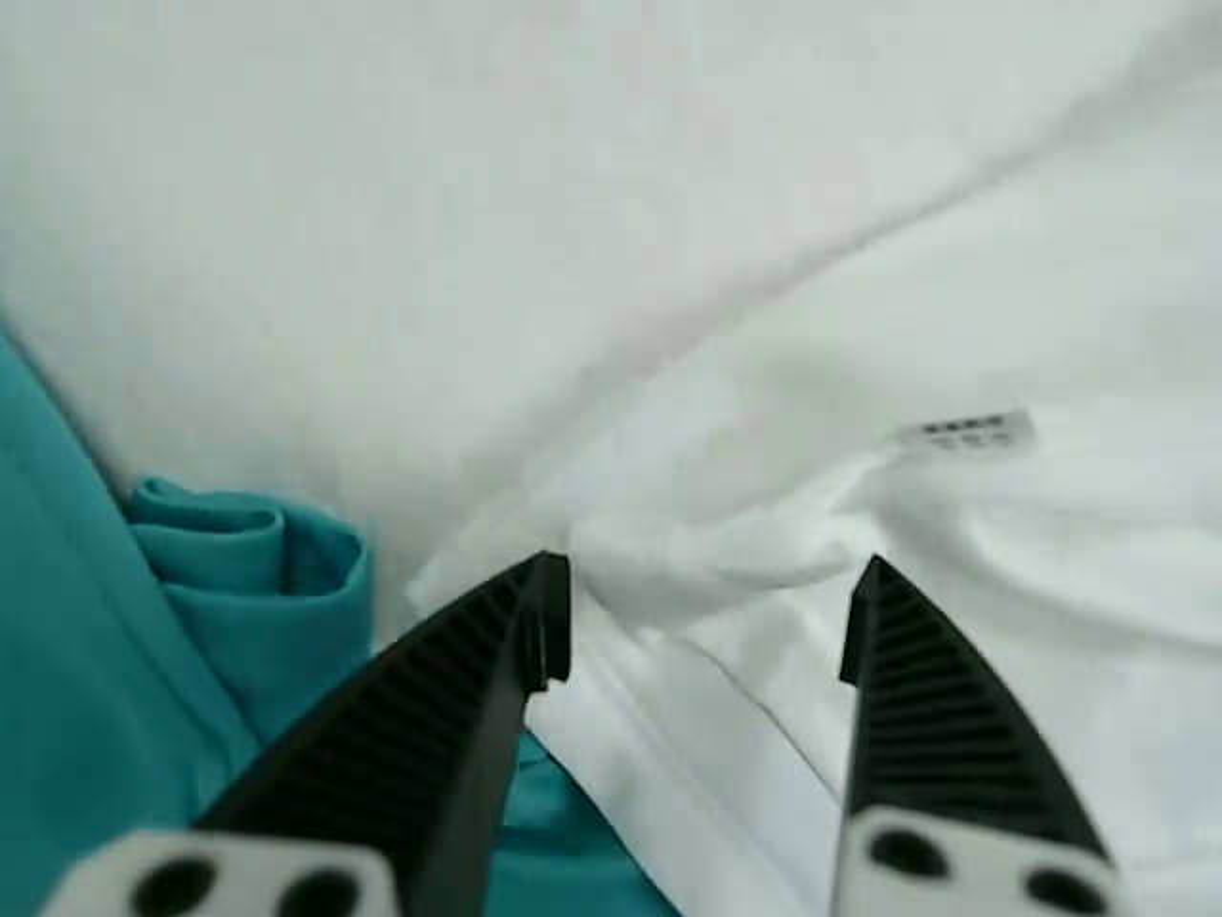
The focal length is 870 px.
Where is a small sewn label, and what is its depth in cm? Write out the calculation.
Position in the image: (961, 438)
Endpoints: (908, 444), (1033, 428)
Apparent span = sqrt((1033 - 908)**2 + (444 - 428)**2) = 126 px
Actual span ~ 2.0 cm
Depth = focal length * actual span / apparent span = 870 * 2.0 / 126 = 13.8 cm
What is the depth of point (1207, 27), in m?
0.112
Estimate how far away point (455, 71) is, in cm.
11.3
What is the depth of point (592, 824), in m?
0.157
